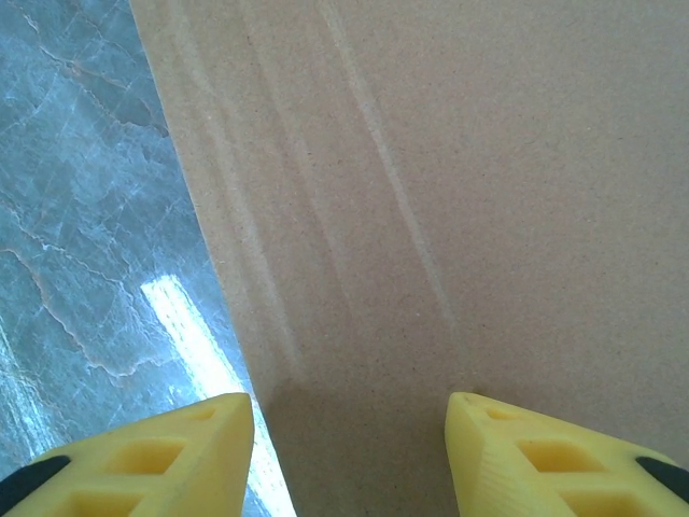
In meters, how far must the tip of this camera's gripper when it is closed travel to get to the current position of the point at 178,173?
0.166

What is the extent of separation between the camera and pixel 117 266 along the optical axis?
0.697ft

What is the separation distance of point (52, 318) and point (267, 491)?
140 mm

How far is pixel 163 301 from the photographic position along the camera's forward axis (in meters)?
0.207

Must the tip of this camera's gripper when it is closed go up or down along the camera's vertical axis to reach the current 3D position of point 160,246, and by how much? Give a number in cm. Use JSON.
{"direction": "up", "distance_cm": 4.0}

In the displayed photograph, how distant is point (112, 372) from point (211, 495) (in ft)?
0.552

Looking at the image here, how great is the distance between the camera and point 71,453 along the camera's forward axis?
0.066m

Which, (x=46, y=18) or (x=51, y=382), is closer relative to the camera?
(x=51, y=382)

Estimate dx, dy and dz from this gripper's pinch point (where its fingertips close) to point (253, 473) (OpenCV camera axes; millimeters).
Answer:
(-44, 64, 97)

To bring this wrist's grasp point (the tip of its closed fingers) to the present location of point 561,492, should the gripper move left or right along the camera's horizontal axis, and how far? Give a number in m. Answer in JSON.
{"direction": "right", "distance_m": 0.029}

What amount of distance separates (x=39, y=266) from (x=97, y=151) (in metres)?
0.068

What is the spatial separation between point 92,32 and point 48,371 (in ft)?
0.599

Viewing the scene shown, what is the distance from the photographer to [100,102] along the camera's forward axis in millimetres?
224

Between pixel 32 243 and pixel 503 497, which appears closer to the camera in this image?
pixel 503 497

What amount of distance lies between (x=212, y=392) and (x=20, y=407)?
10.4 cm

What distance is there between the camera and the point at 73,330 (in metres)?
0.213

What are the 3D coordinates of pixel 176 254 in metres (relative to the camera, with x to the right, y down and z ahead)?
(-0.086, 0.000, 0.208)

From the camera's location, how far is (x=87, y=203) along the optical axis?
219mm

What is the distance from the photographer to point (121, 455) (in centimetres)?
6.8

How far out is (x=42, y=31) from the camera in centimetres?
23.4

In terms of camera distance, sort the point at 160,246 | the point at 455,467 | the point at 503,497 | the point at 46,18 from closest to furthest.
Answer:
the point at 503,497
the point at 455,467
the point at 160,246
the point at 46,18

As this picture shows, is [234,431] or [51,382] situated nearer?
[234,431]

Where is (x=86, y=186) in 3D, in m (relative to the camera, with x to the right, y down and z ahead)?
(-0.138, -0.036, 0.220)

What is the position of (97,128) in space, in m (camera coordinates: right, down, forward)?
(-0.134, -0.067, 0.223)

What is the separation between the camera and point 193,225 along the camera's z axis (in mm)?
208

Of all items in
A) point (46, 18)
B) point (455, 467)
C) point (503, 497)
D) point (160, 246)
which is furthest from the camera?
point (46, 18)

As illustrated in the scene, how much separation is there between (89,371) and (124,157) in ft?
0.361
